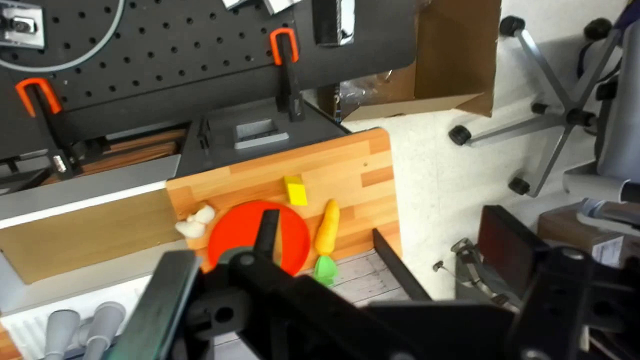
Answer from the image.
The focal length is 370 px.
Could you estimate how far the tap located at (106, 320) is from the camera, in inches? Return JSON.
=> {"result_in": 23.8}
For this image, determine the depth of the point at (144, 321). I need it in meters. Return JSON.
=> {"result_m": 0.087}
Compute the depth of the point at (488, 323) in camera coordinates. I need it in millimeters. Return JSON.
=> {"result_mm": 90}
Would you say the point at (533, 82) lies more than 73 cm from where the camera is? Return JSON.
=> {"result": true}
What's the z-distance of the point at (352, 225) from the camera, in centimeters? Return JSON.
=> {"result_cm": 70.3}
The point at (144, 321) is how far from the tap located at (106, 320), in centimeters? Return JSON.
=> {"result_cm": 63.4}
